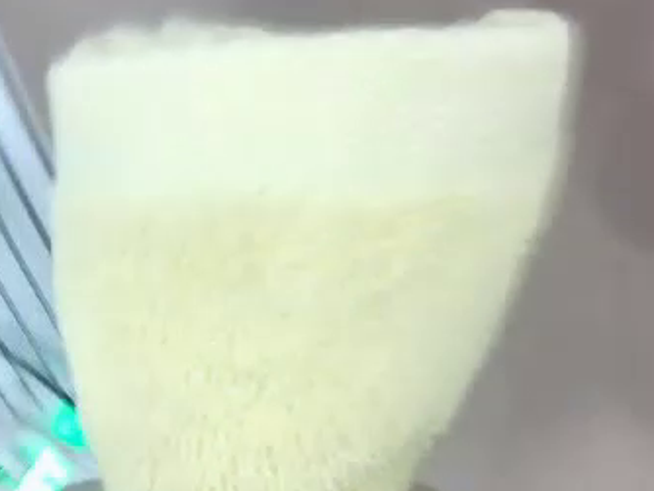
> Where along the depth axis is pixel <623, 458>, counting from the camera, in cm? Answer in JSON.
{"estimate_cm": 37.3}
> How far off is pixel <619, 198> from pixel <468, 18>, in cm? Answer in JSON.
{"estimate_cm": 10.8}
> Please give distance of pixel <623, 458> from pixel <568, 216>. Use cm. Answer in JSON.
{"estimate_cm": 16.0}
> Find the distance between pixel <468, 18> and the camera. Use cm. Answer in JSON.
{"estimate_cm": 28.1}
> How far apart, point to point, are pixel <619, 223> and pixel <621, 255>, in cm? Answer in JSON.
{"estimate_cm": 1.6}
